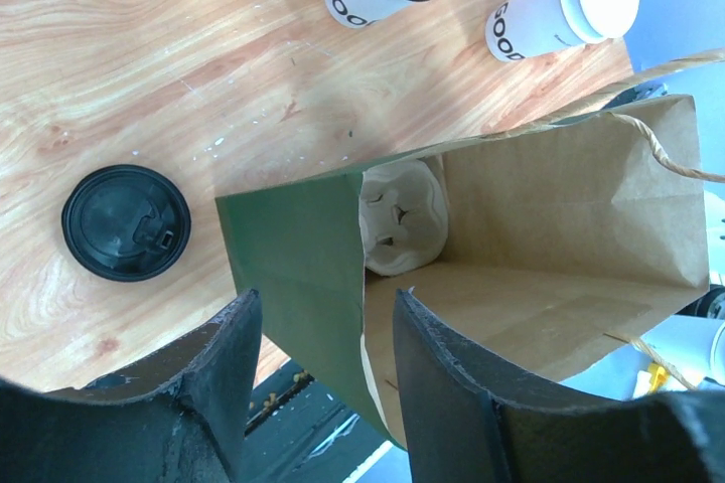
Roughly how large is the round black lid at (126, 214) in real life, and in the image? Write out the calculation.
Real size: about 9.1 cm
Edge pixels: (126, 165), (126, 281)
Size in pixels = 281 - 165 = 116 px
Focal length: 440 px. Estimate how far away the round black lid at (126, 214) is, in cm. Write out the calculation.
Depth = focal length * real size / size in pixels = 440 * 9.1 / 116 = 34.5 cm
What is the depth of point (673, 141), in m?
0.24
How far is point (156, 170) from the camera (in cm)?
36.6
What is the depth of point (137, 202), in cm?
34.9
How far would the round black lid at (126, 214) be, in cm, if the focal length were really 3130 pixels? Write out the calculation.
Depth = focal length * real size / size in pixels = 3130 * 9.1 / 116 = 245.5 cm
